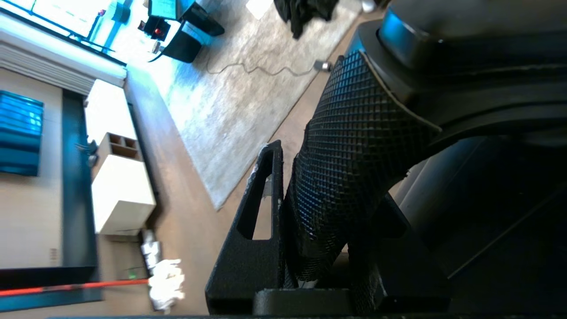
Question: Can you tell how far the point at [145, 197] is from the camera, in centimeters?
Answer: 241.5

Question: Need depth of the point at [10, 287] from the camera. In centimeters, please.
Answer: 187.7

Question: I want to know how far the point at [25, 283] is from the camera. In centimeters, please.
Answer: 194.4

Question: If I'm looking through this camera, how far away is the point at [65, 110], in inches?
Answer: 129.9

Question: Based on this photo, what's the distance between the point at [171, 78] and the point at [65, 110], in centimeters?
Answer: 153.6

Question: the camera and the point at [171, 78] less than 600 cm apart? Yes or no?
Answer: yes

